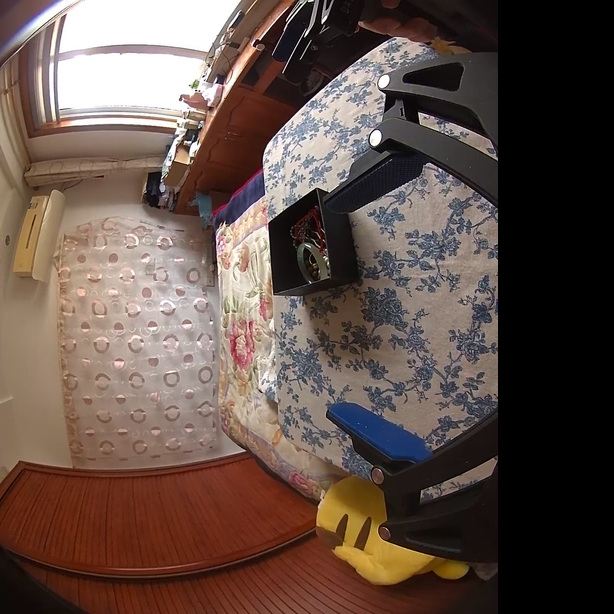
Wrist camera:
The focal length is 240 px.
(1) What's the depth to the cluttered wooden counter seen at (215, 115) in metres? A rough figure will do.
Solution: 1.1 meters
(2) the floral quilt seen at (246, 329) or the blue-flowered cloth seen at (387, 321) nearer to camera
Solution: the blue-flowered cloth
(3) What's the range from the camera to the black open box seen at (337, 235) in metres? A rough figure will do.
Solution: 0.3 meters
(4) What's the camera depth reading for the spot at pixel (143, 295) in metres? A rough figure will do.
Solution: 1.9 meters
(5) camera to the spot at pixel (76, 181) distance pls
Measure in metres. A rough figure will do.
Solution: 1.6 meters
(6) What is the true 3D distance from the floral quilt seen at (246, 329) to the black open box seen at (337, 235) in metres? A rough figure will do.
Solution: 1.0 meters
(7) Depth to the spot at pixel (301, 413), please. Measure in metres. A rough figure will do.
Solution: 0.4 meters
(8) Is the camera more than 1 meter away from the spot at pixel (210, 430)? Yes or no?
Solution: yes
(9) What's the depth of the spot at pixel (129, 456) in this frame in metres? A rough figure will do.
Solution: 1.6 meters
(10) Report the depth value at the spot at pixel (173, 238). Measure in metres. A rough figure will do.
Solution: 2.1 meters
